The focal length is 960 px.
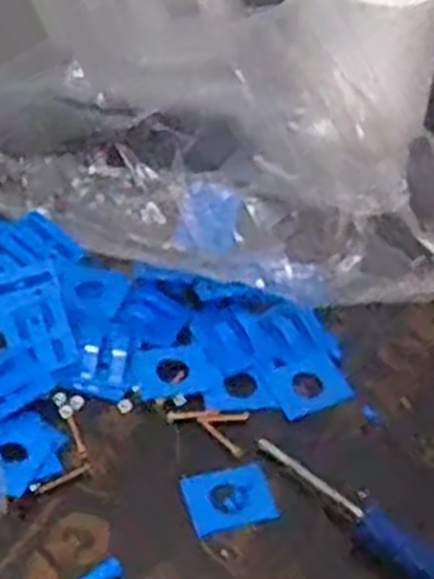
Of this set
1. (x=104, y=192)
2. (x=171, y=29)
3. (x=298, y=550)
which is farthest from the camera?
(x=171, y=29)

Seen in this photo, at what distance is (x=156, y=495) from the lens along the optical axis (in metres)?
0.461

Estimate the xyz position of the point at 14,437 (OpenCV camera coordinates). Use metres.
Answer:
(-0.100, 0.073, 0.472)

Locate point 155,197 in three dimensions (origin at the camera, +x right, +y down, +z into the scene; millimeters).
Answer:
(-39, -58, 609)

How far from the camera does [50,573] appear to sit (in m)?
0.431

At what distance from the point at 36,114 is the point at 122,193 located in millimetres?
81

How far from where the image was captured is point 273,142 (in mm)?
561

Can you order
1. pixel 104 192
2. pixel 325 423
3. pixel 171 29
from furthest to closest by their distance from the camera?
pixel 171 29, pixel 104 192, pixel 325 423

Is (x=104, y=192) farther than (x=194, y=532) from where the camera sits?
Yes

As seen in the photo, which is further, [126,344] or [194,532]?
[126,344]

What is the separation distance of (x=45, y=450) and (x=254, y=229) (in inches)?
7.84

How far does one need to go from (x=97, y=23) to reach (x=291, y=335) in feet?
1.043

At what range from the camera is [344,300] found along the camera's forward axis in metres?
0.555

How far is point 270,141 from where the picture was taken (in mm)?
561

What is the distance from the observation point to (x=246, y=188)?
60.5 centimetres

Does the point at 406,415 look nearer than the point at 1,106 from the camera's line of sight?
Yes

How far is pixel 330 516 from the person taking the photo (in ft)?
1.492

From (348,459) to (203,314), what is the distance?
11.6 centimetres

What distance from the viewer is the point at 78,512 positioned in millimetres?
455

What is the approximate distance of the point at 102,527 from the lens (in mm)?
448

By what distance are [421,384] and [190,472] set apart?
142 mm

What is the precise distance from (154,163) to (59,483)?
0.228 meters

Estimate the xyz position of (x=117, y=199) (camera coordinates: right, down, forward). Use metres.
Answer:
(-0.063, -0.057, 0.612)
